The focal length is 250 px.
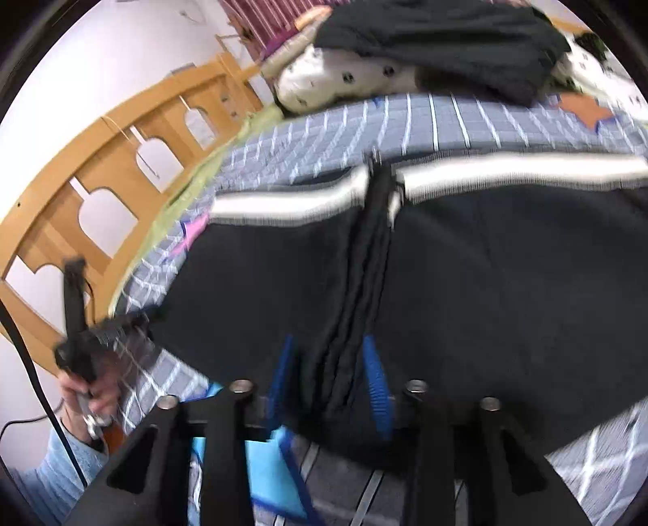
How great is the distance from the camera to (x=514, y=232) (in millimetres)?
140

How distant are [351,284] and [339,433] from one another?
0.100 m

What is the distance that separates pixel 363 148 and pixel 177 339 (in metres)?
0.342

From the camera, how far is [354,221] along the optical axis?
0.659 feet

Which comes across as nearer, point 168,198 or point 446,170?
point 446,170

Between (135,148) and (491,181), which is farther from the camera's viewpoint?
(135,148)

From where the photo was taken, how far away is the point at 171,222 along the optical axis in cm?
53.2

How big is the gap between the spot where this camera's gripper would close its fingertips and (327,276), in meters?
0.069

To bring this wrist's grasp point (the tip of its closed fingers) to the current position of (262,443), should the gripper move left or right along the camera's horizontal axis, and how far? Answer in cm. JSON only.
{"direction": "left", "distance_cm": 4.5}

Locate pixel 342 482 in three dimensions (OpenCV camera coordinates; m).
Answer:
(0.008, 0.116, 0.105)

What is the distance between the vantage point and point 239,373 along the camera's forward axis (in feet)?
0.555

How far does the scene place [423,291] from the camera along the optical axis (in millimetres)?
156

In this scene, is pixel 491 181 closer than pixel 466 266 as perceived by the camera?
No

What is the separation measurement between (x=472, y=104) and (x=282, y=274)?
16.13 inches

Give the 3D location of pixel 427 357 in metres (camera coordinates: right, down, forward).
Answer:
(0.057, 0.047, 0.132)

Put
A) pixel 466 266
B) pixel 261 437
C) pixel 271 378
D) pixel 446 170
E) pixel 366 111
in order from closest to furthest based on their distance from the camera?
pixel 261 437 → pixel 271 378 → pixel 466 266 → pixel 446 170 → pixel 366 111

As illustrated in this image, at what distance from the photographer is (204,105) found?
701 millimetres

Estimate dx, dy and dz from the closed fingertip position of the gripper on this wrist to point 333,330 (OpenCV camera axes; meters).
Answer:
(0.002, -0.001, 0.032)

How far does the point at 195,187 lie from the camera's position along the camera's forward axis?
0.581 meters

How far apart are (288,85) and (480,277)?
2.176 ft

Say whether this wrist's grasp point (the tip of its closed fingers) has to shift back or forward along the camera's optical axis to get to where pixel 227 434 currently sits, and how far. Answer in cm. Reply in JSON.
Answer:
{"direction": "back", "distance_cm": 7.5}

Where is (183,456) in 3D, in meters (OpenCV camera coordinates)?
(-0.043, 0.054, 0.050)

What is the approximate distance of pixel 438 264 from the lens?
0.156 meters

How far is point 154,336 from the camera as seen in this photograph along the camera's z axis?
247 millimetres

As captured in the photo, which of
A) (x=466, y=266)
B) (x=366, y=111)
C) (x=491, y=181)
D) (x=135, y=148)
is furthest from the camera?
(x=135, y=148)

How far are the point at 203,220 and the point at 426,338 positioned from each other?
0.431 meters

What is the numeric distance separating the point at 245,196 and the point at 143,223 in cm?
45.8
